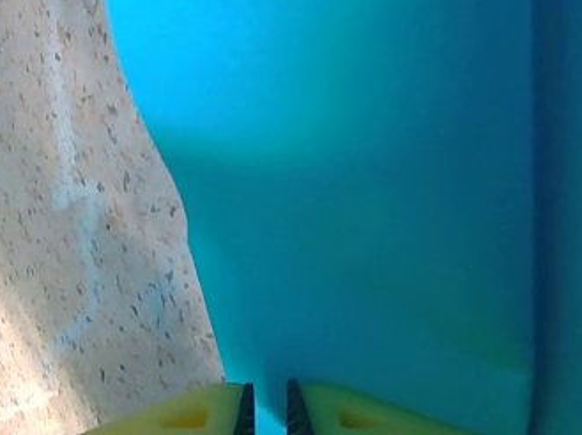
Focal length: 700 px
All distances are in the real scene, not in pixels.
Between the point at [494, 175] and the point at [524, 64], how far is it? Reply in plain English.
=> Going straight from the point at [524, 64] to the point at [494, 175] covers 1.1 centimetres.
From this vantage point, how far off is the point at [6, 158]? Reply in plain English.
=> The point at [6, 158] has a depth from the camera of 19.3 centimetres.
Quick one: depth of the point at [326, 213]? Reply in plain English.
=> Along the camera's viewing axis, the point at [326, 213] is 8.5 centimetres out.
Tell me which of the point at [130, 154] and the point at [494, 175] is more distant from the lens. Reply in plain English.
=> From the camera's viewpoint, the farther of the point at [130, 154] and the point at [494, 175] is the point at [130, 154].
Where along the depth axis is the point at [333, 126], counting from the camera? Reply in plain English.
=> The distance from the camera to the point at [333, 126] is 8.0 centimetres.
